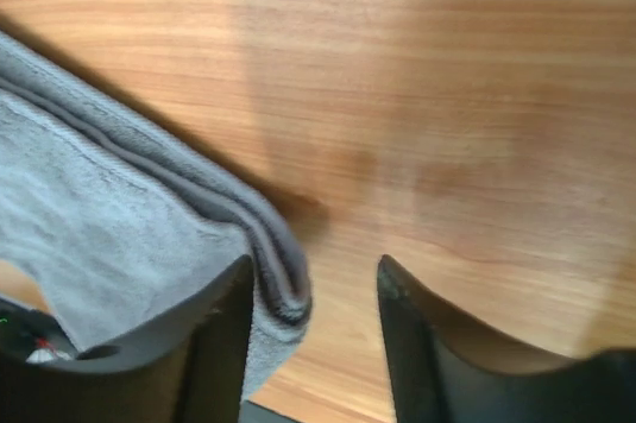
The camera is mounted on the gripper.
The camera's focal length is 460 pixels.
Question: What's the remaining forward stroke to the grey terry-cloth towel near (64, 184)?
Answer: 54 mm

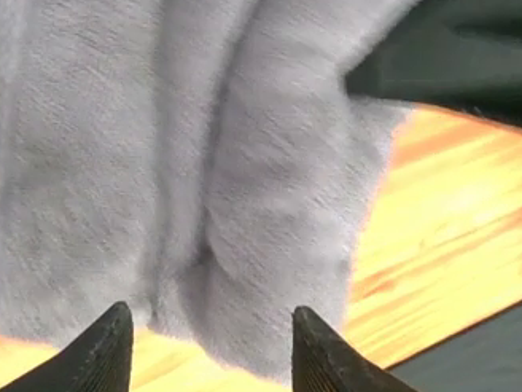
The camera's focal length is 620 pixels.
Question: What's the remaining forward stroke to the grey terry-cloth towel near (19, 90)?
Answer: 48 mm

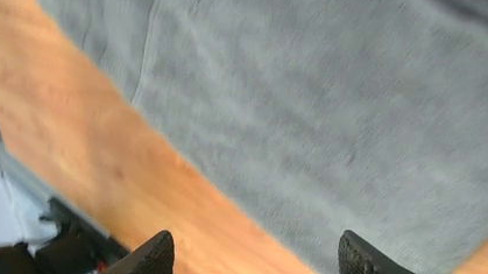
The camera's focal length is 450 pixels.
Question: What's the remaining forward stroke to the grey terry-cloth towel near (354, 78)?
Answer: 90 mm

